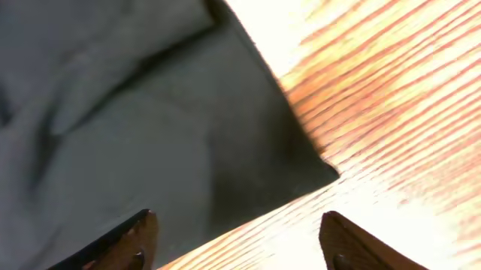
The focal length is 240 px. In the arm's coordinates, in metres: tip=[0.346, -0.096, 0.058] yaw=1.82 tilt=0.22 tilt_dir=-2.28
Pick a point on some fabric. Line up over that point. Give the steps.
Fabric: at (149, 124)
Where the gripper would land: (251, 164)
Error right in the picture ≈ -0.068 m
Error up in the picture ≈ 0.024 m
Picture right, in the arm's axes = (cos(yaw), sin(yaw)) = (cos(1.82), sin(1.82)) = (-0.247, 0.969)
Picture up, in the arm's axes = (-sin(yaw), cos(yaw)) = (-0.969, -0.247)
Move = error right × picture right + error up × picture up = -0.068 × (-0.247, 0.969) + 0.024 × (-0.969, -0.247) = (-0.006, -0.072) m
New position = tip + move = (0.346, -0.096) + (-0.006, -0.072) = (0.340, -0.168) m
Length of the move = √((-0.006)² + (-0.072)²) = 0.072 m
Lined up to begin with (within 0.02 m)? 0.072 ≥ 0.02, so no
